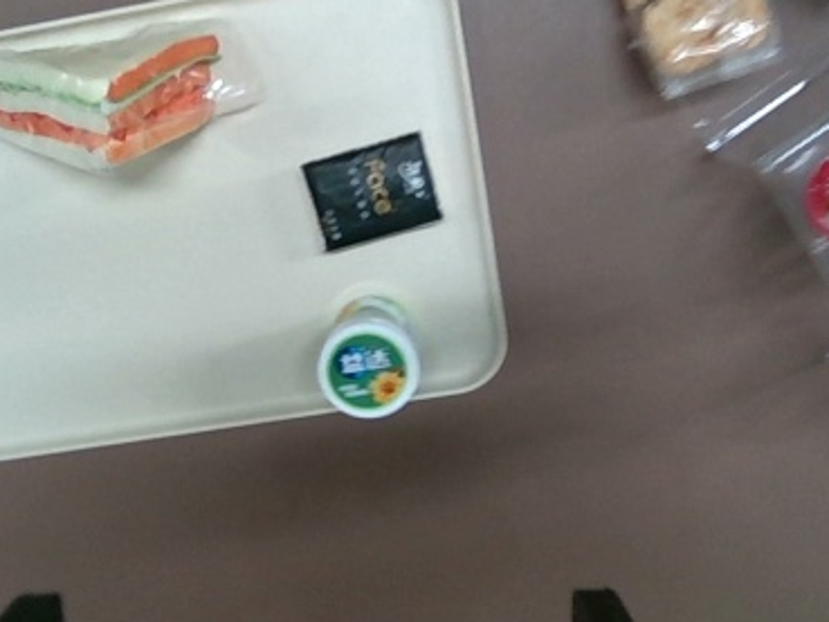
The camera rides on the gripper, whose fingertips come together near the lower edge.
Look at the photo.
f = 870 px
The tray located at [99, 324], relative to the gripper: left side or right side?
Left.

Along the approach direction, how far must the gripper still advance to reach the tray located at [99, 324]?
40.7 centimetres.

